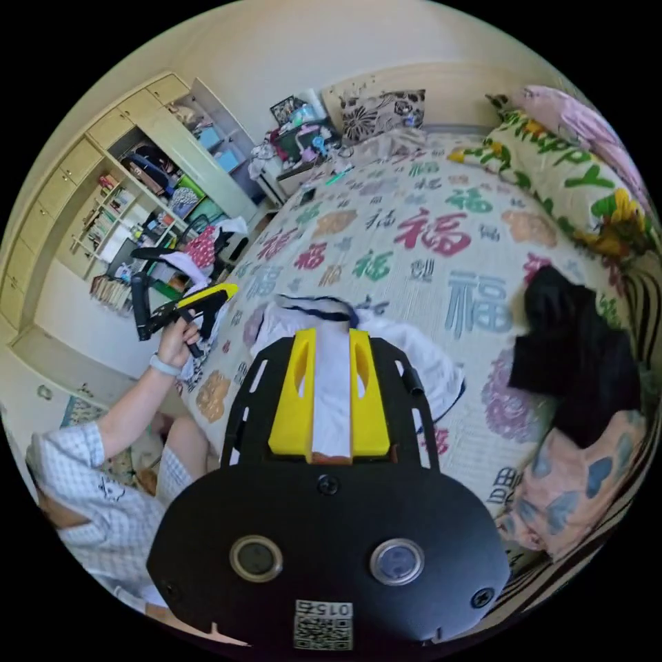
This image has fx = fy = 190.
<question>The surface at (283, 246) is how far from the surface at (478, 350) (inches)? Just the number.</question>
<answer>29.2</answer>
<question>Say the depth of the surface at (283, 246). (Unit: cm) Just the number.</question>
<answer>72.9</answer>
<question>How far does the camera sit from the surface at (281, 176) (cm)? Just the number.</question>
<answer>142.0</answer>
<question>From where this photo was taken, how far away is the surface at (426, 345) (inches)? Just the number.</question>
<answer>13.2</answer>
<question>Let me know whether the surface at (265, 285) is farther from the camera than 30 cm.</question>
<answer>yes</answer>
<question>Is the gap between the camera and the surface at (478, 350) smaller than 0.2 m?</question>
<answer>no</answer>
